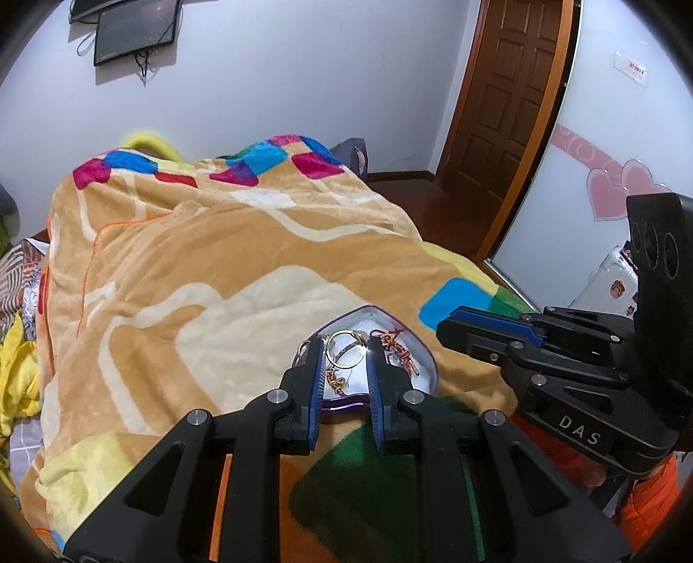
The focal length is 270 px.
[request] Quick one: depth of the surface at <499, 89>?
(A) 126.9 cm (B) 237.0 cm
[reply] (A) 126.9 cm
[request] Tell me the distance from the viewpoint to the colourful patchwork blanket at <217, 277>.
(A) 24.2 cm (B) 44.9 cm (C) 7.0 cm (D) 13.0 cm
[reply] (A) 24.2 cm
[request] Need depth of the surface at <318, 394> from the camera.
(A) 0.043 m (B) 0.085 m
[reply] (B) 0.085 m
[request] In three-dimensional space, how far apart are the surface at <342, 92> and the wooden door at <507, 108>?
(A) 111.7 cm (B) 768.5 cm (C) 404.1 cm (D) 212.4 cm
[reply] (A) 111.7 cm
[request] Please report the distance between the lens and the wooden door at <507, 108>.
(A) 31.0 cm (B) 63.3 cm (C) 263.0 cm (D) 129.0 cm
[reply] (D) 129.0 cm
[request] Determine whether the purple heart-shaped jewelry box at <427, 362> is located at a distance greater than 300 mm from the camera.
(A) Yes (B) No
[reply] (B) No
